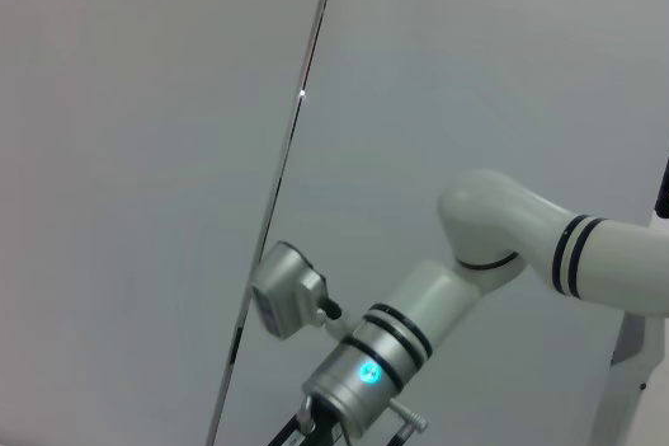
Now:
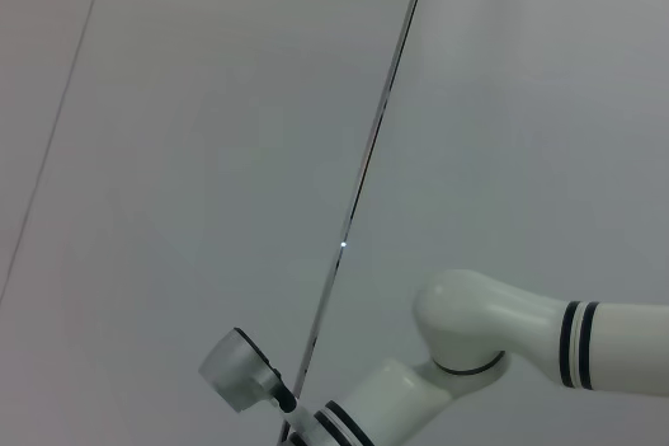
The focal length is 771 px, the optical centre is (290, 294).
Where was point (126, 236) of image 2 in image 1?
[56, 158]
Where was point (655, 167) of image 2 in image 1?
[600, 68]
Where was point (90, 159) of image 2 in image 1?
[12, 74]
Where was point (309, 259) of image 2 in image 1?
[250, 176]
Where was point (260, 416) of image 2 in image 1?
[207, 339]
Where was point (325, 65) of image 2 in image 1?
out of view
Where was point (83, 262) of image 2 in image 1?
[11, 186]
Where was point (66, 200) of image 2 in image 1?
out of view
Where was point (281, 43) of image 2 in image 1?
out of view
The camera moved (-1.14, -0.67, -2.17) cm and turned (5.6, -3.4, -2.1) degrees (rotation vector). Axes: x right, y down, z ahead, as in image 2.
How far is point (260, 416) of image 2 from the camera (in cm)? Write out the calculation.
Match in image 1: (207, 339)
Lens distortion: small
With the camera's turn undone = (207, 339) rotated by (-5.6, 3.4, 2.1) degrees = (249, 413)
Disparity in x = 249 - 260 = -11 px
Pixels from centre = 249 - 290 = -41 px
Depth = (focal length * move right - pixels from centre * move ahead) / disparity = (771 * (-1.14) - (-41) * (-2.17)) / (-11) = (-878.94 - 88.97) / (-11) = -967.91 / (-11) = 88.0 cm
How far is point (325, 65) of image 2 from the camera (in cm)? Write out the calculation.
Match in image 1: out of view, so can't triangulate
Depth by eye ~ 89.0 cm
